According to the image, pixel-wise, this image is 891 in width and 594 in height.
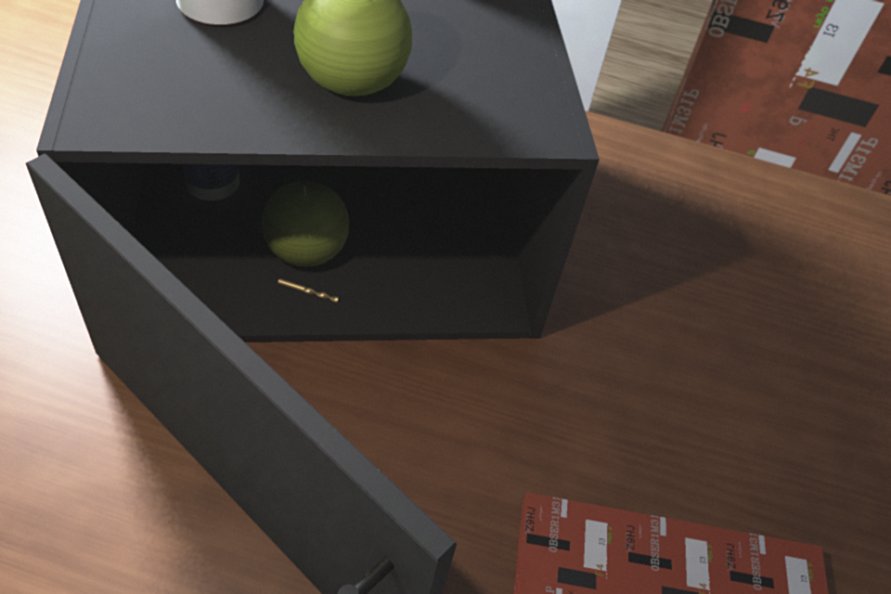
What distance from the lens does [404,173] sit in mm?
872

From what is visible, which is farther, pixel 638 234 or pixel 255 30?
pixel 638 234

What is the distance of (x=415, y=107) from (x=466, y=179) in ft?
0.86

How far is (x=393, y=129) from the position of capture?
0.60 meters

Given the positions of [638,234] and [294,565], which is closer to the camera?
[294,565]

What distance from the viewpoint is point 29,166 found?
54.1cm

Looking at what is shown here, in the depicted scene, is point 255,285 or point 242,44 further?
point 255,285

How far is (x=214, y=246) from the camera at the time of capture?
78.5 centimetres

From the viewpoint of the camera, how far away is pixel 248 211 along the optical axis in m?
0.82

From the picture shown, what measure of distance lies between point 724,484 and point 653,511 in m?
0.07

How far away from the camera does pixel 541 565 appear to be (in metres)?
0.62

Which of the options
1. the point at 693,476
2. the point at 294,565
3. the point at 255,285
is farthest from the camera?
the point at 255,285

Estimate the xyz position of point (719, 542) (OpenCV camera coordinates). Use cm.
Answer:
(21.0, 18.8, 65.2)

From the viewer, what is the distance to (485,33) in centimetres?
68.3

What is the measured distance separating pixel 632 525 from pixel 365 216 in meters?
0.38

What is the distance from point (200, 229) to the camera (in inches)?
31.32

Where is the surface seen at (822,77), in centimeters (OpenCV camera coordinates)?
(71.6, -41.7, 161.8)

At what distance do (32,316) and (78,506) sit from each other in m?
0.19

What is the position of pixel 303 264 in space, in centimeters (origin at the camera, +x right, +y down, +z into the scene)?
(-12.6, -2.8, 75.6)

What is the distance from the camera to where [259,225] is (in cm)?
80.6

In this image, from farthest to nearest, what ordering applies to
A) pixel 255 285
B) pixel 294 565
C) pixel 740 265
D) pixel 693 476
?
pixel 740 265
pixel 255 285
pixel 693 476
pixel 294 565

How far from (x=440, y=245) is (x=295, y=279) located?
142mm

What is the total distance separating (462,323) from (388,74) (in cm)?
25.4
